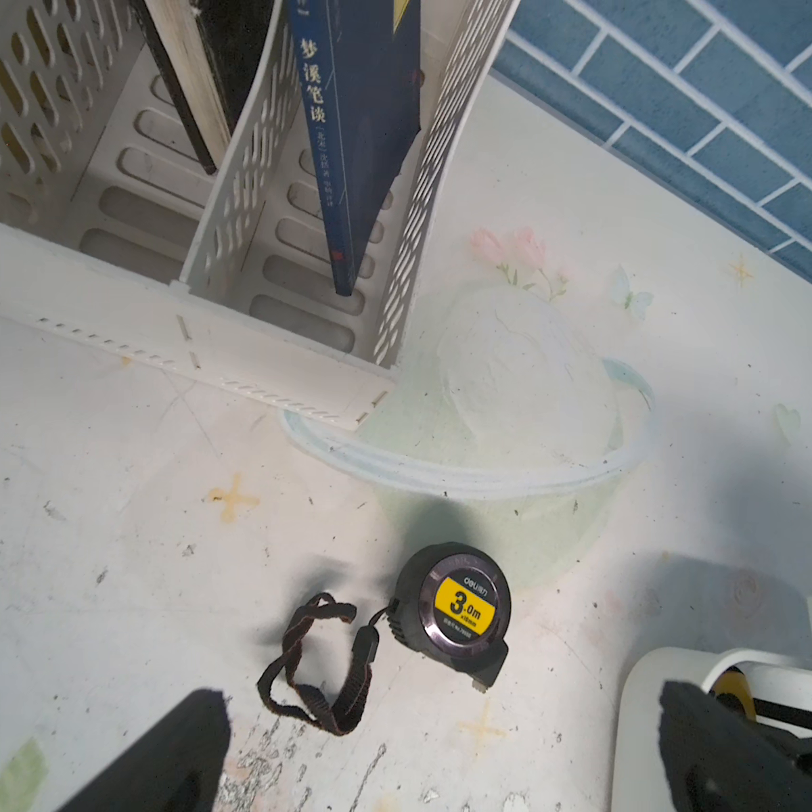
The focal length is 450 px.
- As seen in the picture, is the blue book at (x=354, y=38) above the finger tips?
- Yes
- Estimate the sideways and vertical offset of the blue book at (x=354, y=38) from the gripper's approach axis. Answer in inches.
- Left: 1.2 in, up: 5.2 in
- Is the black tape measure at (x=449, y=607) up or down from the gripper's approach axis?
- Down
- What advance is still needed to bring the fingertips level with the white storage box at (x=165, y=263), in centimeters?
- ~18.5 cm
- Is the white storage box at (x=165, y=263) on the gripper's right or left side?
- Left
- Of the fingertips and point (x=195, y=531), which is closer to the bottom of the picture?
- The fingertips
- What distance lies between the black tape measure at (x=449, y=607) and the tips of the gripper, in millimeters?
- ~137 mm
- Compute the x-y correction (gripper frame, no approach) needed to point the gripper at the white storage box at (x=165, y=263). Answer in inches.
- Left: 5.6 in, up: 2.2 in
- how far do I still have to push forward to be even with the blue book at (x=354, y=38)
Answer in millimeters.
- ~137 mm
